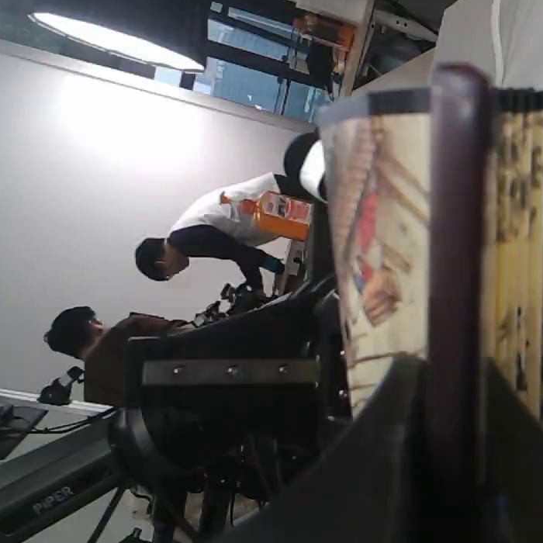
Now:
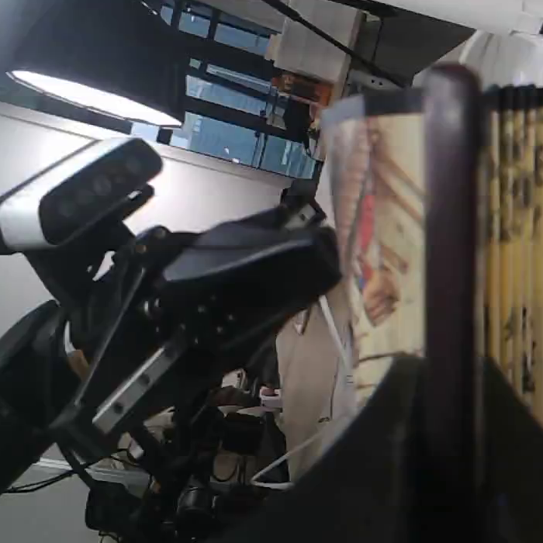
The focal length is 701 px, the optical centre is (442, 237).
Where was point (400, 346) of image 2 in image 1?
moved
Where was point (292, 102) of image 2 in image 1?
[314, 46]
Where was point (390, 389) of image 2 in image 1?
on the gripper
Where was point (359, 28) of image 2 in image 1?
out of view
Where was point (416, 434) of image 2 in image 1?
on the gripper
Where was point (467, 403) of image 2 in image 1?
on the gripper
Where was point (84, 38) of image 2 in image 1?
out of view
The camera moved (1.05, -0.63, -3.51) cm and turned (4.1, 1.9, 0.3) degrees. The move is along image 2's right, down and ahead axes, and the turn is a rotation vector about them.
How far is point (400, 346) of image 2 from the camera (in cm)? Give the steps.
Same point in image 1: it moved, so can't triangulate
Depth by eye ≈ 11.6 cm
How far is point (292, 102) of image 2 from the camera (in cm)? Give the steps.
Same point in image 1: (314, 46)
Lens distortion: small
Corrected for the turn = (314, 46) rotated by (-4.1, -1.9, -0.3) degrees = (291, 99)
Disparity in y = 99 − 102 = -3 px, too small to triangulate
Depth by eye ≈ 324.4 cm
